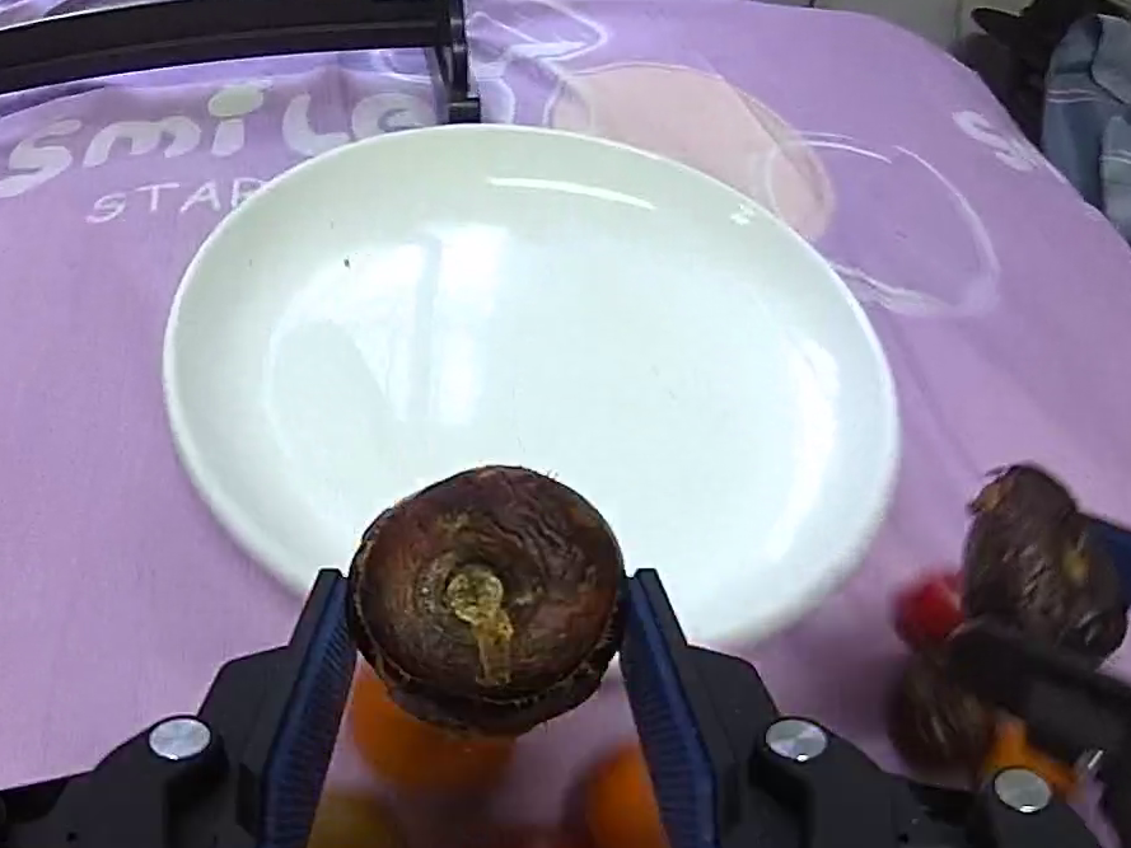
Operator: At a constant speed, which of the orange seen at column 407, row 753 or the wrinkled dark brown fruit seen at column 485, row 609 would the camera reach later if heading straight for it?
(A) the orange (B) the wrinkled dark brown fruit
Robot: (A) the orange
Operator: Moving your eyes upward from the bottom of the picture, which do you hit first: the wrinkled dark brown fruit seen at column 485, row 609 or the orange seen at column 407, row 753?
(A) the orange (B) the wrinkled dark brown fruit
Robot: (A) the orange
